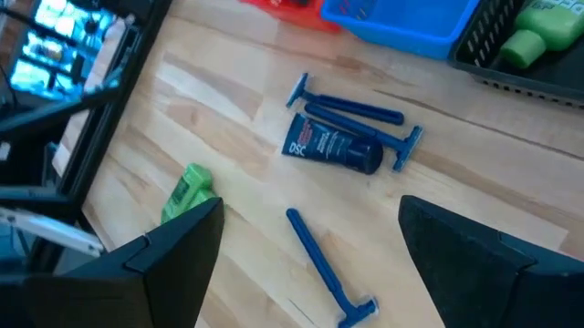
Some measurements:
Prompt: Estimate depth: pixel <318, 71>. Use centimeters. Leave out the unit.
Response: 31.1

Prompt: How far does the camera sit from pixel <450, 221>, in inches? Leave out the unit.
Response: 3.5

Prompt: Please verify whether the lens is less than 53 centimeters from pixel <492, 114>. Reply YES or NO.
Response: YES

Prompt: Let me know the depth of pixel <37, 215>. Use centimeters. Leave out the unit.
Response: 45.9

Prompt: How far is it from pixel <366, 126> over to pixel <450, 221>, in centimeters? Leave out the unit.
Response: 17.7

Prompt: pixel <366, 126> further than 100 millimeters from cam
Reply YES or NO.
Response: YES

